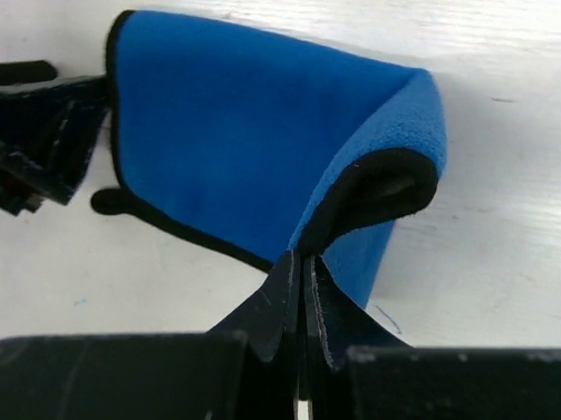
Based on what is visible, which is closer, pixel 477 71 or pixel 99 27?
pixel 477 71

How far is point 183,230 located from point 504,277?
0.669 feet

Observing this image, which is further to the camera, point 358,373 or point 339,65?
point 339,65

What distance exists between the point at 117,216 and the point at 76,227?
0.045 metres

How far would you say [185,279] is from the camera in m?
0.326

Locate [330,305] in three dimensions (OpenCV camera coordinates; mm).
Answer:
(11, 21, 95)

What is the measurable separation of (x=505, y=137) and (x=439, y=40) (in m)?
0.060

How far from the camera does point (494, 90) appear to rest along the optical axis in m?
0.213

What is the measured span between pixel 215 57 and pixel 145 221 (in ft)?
0.420

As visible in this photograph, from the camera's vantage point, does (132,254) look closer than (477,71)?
No

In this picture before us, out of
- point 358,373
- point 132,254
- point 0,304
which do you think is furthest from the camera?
point 0,304

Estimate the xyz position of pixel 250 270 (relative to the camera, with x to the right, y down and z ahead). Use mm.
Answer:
(-20, 41, 302)

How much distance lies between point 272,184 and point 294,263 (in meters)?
0.143

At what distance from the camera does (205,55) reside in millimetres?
254

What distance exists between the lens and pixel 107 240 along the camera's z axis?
344mm

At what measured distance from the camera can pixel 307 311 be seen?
0.093 meters

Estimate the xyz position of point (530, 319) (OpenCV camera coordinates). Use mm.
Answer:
(141, 62, 238)

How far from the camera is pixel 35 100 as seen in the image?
9.29 inches

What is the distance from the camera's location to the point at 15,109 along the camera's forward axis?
228 millimetres

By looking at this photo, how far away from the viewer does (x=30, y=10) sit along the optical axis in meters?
0.308

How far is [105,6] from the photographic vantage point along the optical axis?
284 millimetres

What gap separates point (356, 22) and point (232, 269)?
176 mm

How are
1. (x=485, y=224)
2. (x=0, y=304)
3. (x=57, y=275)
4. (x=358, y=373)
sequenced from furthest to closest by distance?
(x=0, y=304) > (x=57, y=275) > (x=485, y=224) > (x=358, y=373)
